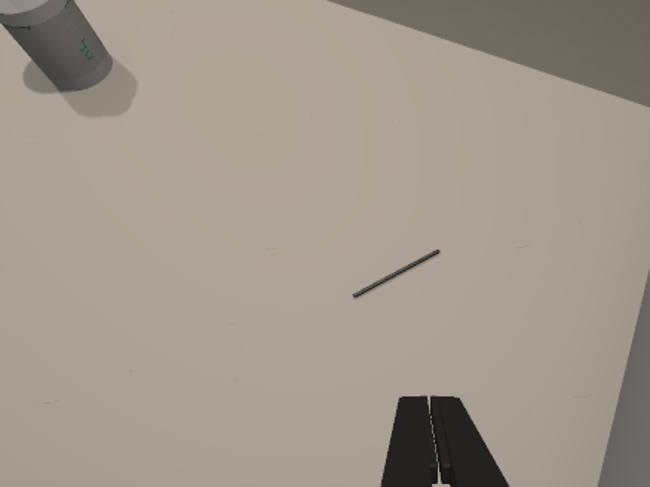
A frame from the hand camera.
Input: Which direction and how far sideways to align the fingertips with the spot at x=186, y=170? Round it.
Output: 19 centimetres to the left.
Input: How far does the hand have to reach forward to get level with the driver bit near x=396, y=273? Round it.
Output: 25 centimetres.
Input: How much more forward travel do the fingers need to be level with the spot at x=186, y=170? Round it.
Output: 31 centimetres.
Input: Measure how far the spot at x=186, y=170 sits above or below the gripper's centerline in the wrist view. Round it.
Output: 5 centimetres up.
